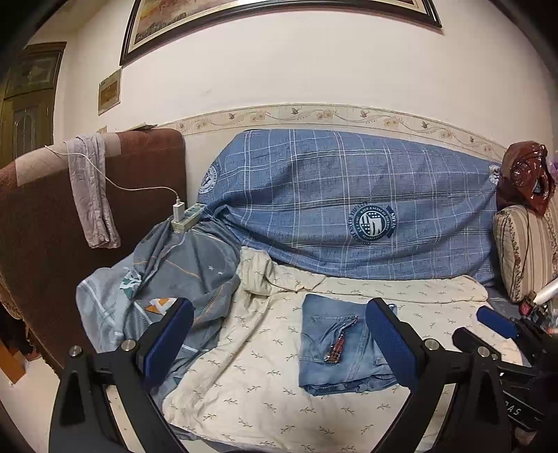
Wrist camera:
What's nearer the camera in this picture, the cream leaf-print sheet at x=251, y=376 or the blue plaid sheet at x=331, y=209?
It looks like the cream leaf-print sheet is nearer.
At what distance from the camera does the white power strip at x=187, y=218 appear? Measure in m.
Estimated at 0.667 m.
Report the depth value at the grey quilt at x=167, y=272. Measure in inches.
Depth: 18.4 in.
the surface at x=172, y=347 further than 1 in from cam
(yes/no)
yes
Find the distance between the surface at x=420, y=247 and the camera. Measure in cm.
It's roughly 56.6 cm from the lens.
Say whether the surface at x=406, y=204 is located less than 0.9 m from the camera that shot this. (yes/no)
yes
